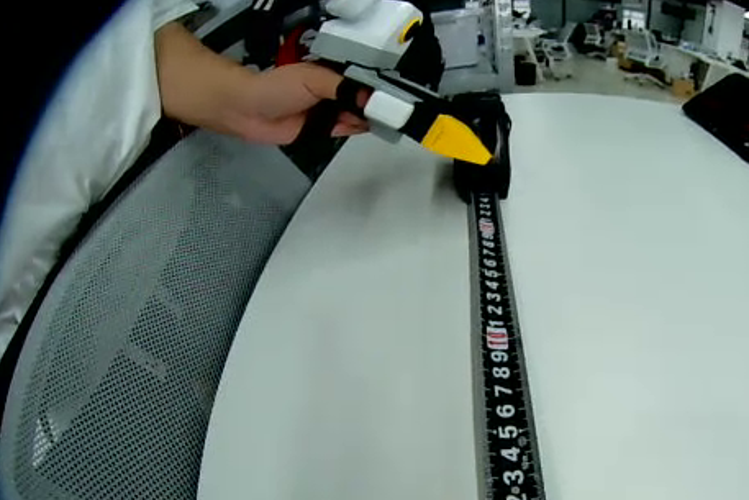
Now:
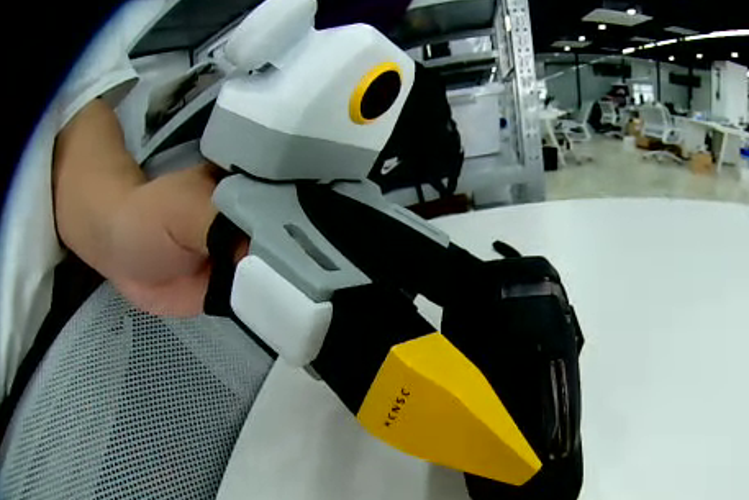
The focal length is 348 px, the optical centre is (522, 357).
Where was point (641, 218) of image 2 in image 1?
[580, 104]
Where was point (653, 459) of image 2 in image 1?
[553, 192]
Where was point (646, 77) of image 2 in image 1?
[637, 5]
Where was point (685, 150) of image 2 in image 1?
[668, 75]
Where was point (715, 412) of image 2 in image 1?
[596, 180]
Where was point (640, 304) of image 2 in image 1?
[561, 140]
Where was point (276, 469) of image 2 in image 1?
[327, 221]
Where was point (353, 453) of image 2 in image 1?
[382, 202]
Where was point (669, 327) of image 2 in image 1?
[577, 149]
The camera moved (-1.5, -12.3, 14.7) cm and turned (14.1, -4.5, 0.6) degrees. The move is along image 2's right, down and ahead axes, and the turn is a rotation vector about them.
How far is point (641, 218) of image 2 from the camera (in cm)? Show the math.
In image 1: (580, 104)
Lens distortion: too large to triangulate
Estimated depth ~ 37.5 cm
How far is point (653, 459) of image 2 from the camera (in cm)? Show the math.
In image 1: (553, 192)
Lens distortion: too large to triangulate
Estimated depth ~ 15.5 cm
